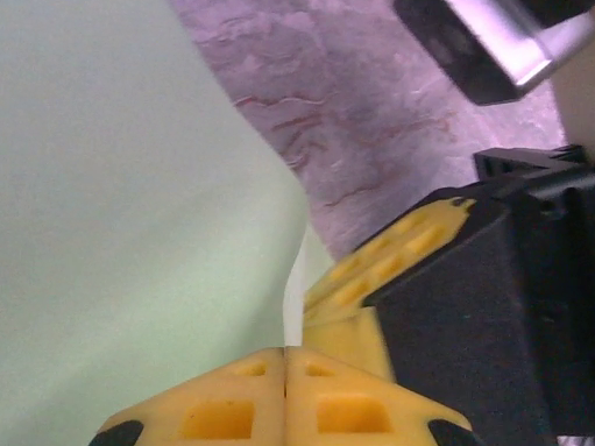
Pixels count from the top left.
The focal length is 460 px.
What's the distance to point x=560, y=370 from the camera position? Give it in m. 0.111
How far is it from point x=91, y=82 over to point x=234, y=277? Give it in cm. 6.3
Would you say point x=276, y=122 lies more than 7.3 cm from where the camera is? Yes
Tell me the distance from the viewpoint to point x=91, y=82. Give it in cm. 10.5
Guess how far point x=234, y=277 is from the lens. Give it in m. 0.129
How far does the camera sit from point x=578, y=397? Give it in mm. 112
